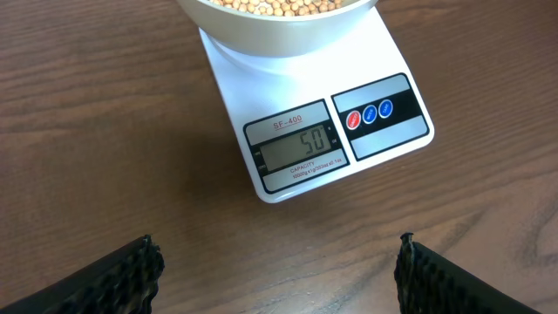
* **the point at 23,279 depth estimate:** 7.7 in
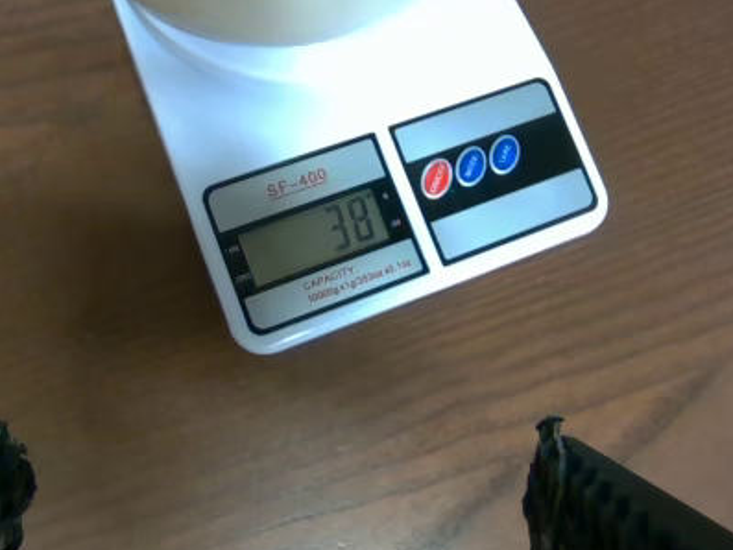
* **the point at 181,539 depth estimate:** 7.8 in
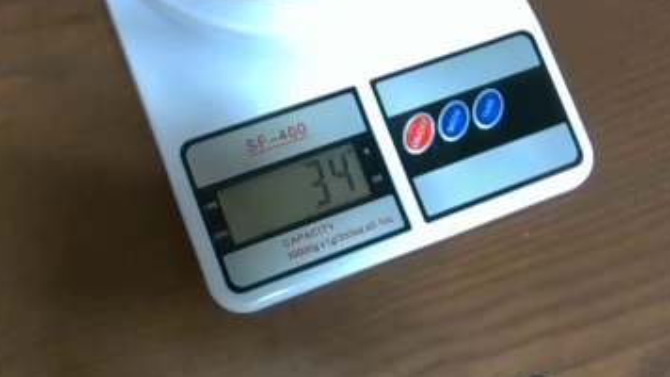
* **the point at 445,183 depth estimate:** 9.0 in
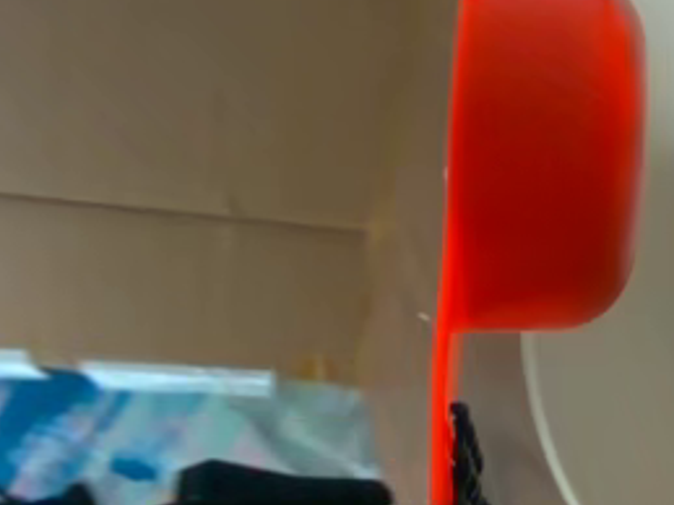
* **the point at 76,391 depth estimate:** 42.5 in
